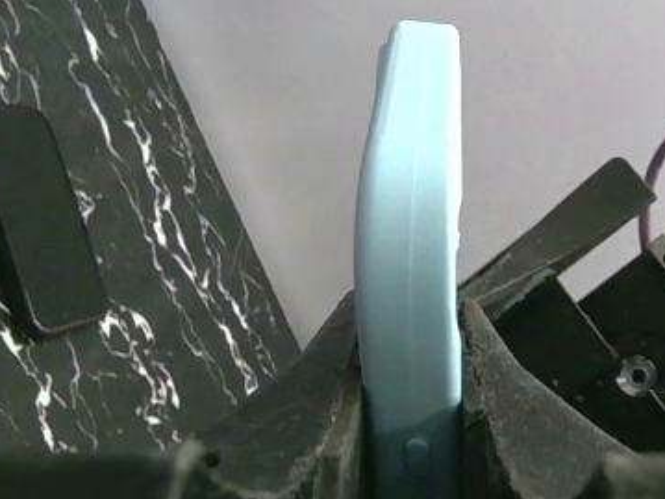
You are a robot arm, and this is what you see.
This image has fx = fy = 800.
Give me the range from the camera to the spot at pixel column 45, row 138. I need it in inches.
22.0 inches

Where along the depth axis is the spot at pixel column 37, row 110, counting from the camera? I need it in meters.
0.561 meters

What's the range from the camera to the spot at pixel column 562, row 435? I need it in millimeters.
81 millimeters

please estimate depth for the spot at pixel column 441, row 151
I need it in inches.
4.0 inches

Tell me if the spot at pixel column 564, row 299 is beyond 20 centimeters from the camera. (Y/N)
Y

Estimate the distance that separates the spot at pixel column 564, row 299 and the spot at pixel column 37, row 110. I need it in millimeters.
401 millimeters

